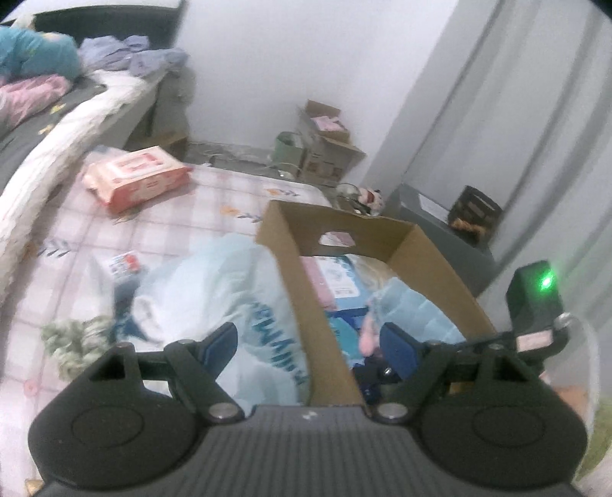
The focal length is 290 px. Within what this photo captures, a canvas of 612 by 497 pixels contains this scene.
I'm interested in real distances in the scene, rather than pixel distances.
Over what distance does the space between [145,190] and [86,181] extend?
12.3 cm

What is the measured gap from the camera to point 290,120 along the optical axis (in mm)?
1827

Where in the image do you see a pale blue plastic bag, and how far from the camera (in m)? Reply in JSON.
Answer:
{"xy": [214, 287], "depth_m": 0.231}

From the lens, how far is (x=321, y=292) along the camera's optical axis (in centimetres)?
40.7

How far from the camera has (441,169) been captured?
148.5cm

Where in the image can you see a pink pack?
(318,283)

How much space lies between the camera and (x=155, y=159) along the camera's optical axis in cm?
44.8

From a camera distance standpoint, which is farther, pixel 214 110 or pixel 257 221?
pixel 214 110

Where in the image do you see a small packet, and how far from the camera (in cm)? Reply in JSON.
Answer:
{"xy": [122, 264], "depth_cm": 27.3}

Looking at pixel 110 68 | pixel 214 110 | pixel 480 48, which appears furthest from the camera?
pixel 214 110

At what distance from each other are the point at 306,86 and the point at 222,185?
1.51 meters

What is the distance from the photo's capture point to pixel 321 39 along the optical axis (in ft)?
4.72

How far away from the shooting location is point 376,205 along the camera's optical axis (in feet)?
5.32

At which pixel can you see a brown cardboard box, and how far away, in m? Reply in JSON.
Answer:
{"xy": [306, 298], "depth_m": 0.268}

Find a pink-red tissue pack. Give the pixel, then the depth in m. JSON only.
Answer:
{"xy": [134, 178], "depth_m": 0.388}

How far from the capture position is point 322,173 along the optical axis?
5.885 feet

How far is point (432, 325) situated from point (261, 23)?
1851 mm

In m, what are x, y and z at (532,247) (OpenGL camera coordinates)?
(0.989, 0.055, -0.974)

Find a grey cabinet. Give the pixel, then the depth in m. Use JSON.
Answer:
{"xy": [448, 233], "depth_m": 1.110}

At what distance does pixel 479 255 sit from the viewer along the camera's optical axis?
44.05 inches

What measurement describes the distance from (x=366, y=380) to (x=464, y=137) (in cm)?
155.6

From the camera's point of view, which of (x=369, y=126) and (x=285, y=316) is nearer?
(x=285, y=316)

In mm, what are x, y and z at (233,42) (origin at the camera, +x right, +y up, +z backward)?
(-469, 1341, -1322)
